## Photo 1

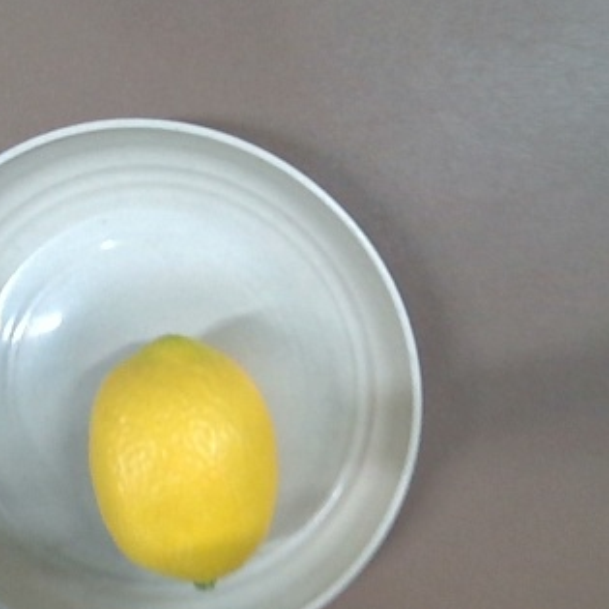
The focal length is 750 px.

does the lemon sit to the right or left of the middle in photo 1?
Left.
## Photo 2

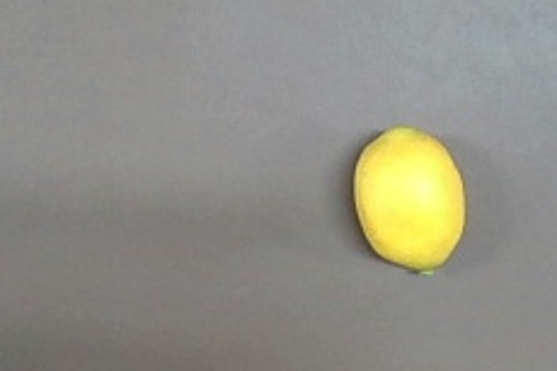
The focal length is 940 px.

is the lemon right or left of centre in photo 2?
Right.
